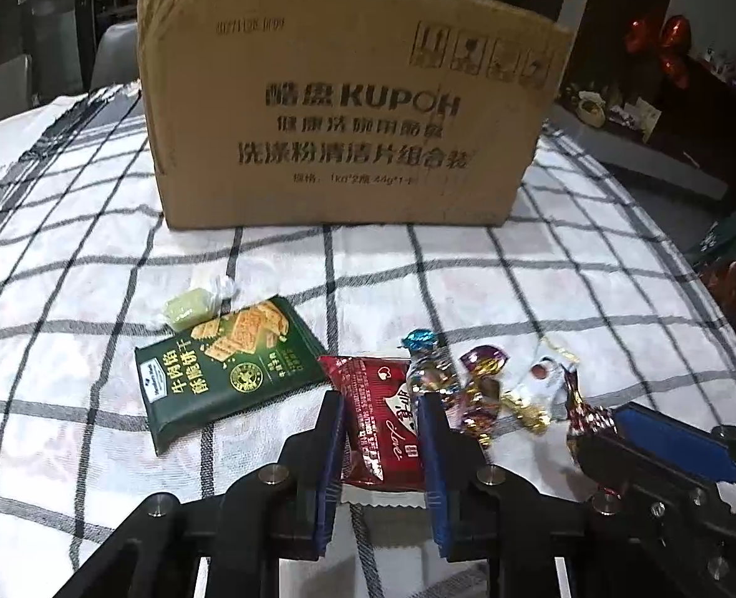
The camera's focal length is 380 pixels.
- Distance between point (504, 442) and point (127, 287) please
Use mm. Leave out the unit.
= 218
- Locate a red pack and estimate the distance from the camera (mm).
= (379, 418), 120 millimeters
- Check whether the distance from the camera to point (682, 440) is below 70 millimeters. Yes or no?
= no
